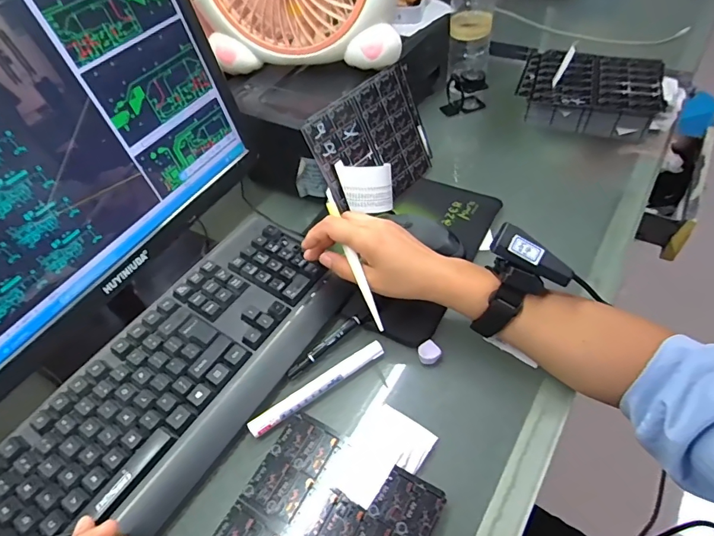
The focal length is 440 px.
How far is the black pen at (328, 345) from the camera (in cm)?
45.2
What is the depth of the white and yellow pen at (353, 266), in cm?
42.0
